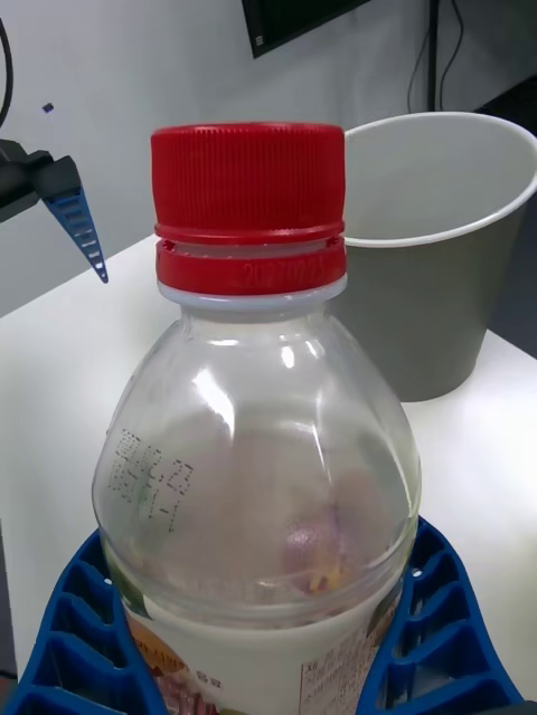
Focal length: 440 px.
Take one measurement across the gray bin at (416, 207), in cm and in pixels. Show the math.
True size ≈ 28.2 cm
Edges: (420, 399), (445, 113)
Size in the image = sqrt((445 - 420)^2 + (399 - 113)^2) = 287 px
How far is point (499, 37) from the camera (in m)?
2.067
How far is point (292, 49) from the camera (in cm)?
162.0
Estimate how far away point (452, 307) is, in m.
0.361
